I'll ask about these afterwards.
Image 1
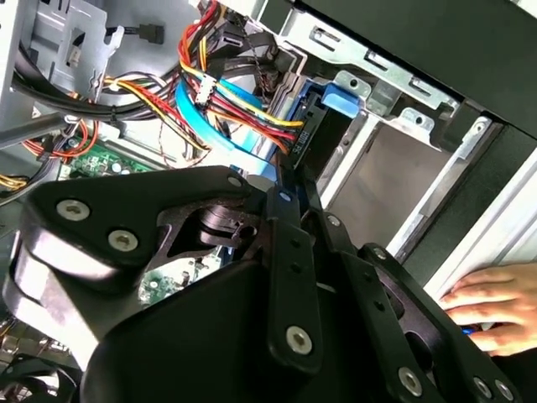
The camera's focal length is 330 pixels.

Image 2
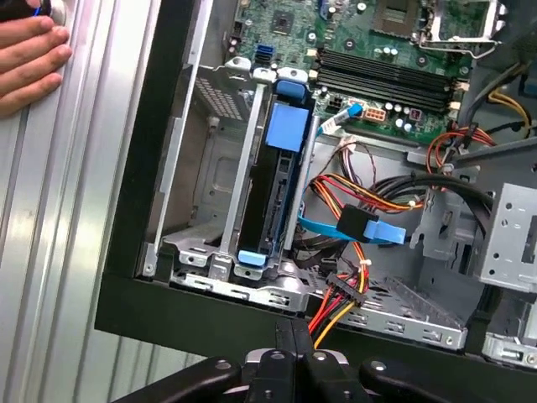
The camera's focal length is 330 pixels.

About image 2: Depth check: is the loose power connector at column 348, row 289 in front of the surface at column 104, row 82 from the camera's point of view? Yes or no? yes
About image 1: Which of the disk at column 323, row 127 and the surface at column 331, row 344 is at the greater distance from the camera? the disk at column 323, row 127
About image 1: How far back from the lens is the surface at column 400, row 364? about 7.0 cm
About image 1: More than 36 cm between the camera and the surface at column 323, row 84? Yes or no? no
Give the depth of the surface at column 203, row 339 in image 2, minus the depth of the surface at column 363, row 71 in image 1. 4.5 cm
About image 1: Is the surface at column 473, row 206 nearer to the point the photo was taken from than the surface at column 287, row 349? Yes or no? no
